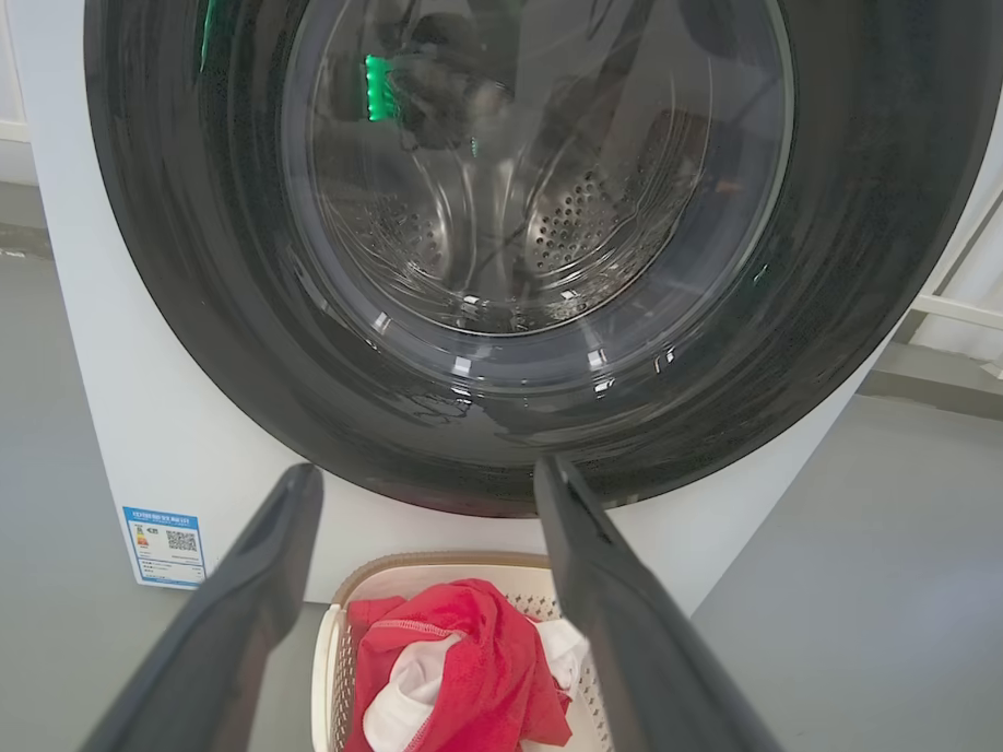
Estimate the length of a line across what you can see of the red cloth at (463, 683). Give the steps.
True size ≈ 14.9 cm
Edge pixels: (355, 683), (554, 683)
Size in pixels = 554 - 355 = 199 px
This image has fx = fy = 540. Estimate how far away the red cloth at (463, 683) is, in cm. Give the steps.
Distance from the camera = focal length * true size / size in pixels = 540 * 14.9 / 199 = 40.4 cm
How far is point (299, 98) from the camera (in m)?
0.301
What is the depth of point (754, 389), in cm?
35.0
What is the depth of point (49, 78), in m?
0.277
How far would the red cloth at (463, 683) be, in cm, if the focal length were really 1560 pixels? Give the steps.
Distance from the camera = focal length * true size / size in pixels = 1560 * 14.9 / 199 = 116.8 cm
